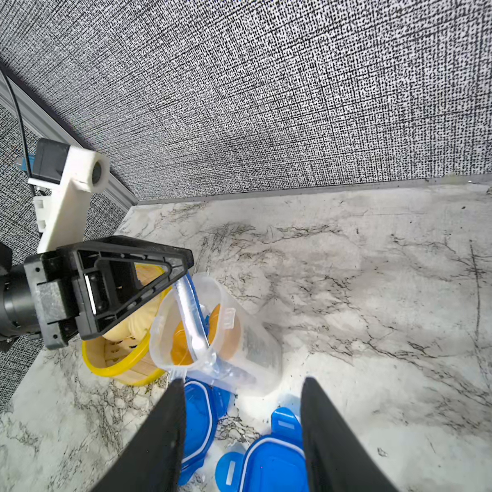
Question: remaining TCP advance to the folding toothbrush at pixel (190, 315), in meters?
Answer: 0.110 meters.

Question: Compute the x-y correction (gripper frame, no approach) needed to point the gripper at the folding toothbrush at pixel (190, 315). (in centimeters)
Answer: Left: 4.5 centimeters; down: 6.3 centimeters.

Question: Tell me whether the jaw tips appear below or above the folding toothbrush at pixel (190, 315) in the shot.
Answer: Below.

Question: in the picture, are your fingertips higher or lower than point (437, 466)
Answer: Higher.

